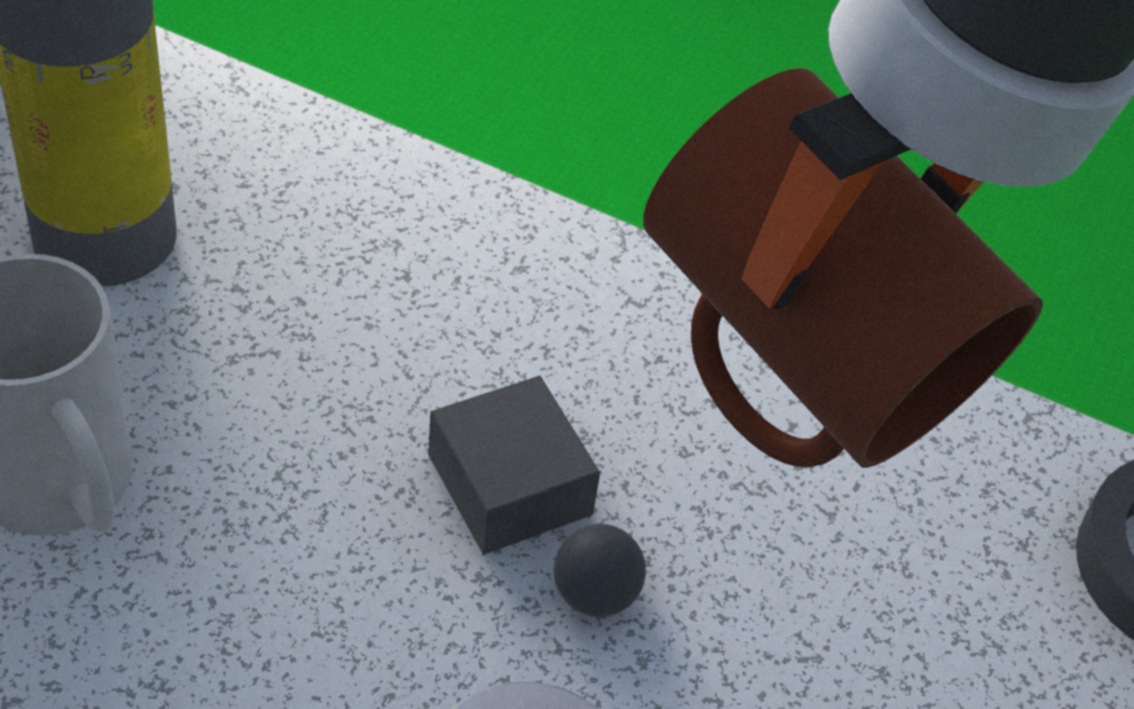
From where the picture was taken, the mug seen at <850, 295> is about 54.3 cm away.
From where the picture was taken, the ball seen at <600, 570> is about 81.0 cm away.
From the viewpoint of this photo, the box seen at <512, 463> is 84.8 cm away.
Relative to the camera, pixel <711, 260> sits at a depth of 57.1 cm.
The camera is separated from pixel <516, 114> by 198.9 cm.
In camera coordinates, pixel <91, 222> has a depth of 90.8 cm.
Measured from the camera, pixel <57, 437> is 79.2 cm away.
